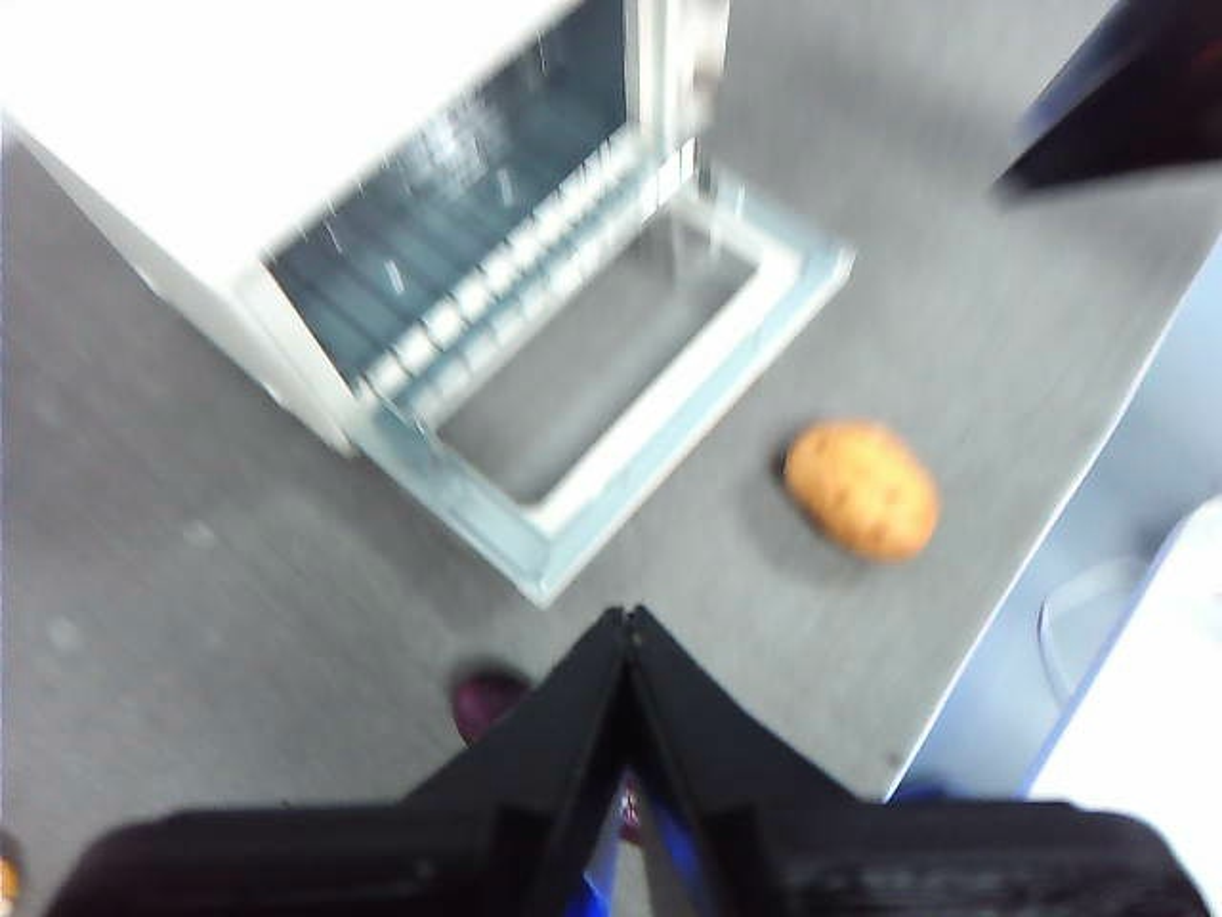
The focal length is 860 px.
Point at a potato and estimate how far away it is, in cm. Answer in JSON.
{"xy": [854, 476], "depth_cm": 49.7}
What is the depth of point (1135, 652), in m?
0.497
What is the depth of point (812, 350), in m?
0.581
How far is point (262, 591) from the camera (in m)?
0.523
